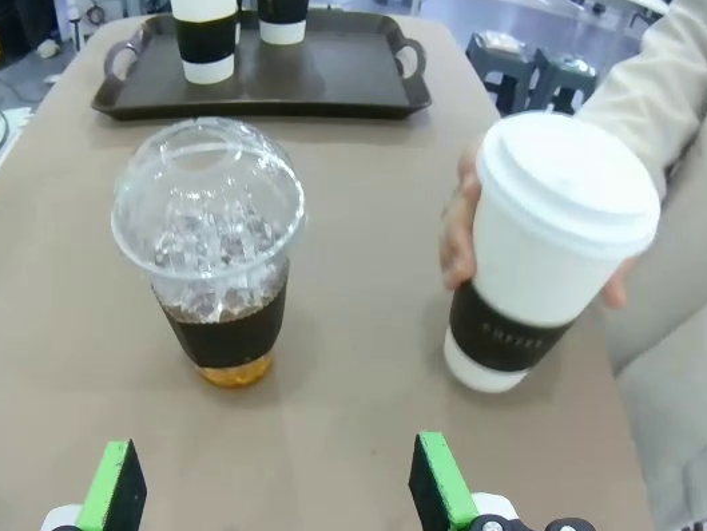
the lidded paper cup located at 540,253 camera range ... 19.0 centimeters.
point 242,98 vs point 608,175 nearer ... Point 608,175.
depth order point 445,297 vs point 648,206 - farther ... Point 445,297.
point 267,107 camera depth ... 50.7 centimeters.
